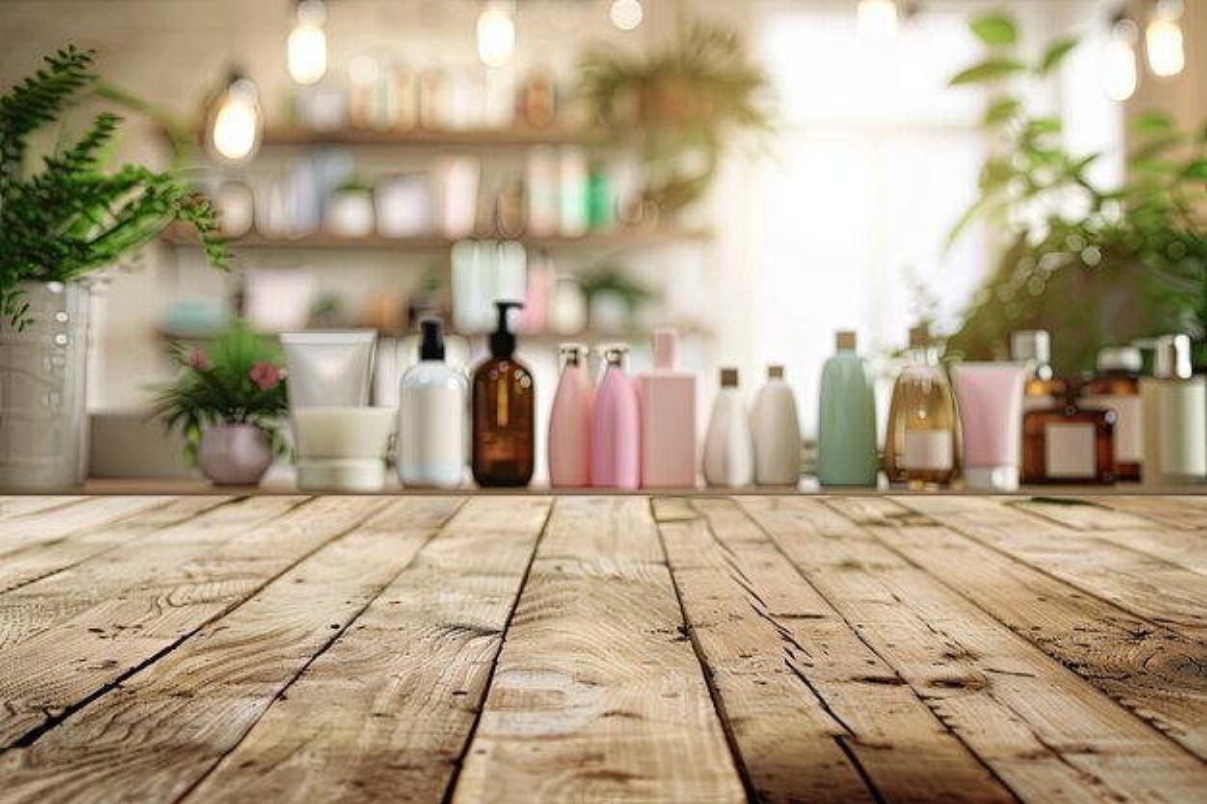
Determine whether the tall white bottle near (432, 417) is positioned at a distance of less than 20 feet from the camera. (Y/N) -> Y
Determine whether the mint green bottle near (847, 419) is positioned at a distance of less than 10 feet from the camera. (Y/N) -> Y
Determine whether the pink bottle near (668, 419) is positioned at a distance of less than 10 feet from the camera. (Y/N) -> Y
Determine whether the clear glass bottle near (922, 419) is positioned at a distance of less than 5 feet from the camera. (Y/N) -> N
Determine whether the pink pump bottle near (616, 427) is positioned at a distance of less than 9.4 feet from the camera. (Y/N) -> Y
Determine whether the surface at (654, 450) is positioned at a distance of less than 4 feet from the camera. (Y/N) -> N
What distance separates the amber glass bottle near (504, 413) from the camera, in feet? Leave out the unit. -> 6.8
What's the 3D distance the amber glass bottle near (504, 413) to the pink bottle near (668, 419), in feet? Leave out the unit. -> 0.6
